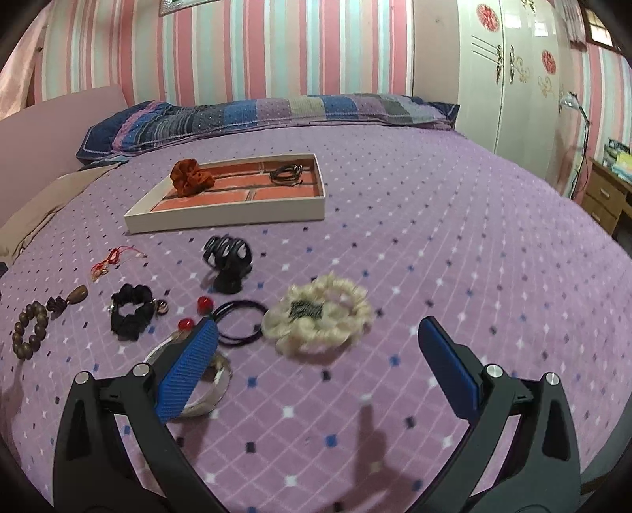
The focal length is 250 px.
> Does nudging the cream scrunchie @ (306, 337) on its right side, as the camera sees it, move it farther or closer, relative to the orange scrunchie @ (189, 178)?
closer
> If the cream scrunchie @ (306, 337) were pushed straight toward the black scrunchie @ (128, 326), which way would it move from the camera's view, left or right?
left
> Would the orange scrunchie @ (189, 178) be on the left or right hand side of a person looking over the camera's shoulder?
left
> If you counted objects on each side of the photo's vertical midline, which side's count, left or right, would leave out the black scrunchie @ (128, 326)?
right
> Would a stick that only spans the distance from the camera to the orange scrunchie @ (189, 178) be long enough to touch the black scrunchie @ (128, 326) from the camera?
yes
